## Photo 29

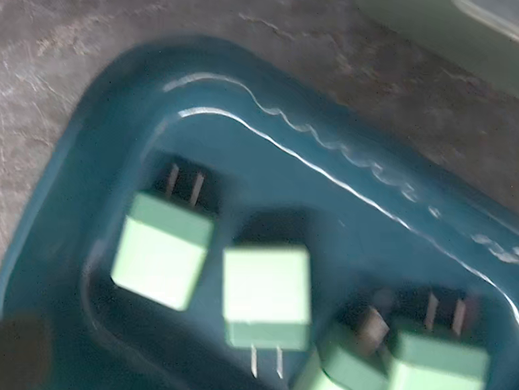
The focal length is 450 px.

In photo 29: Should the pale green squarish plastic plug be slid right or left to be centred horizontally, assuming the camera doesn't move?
right

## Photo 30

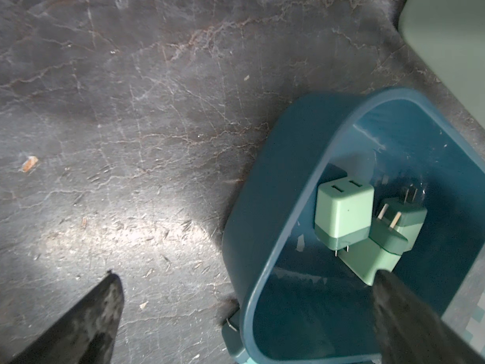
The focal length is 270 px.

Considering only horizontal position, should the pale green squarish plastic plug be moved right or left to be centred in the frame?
left

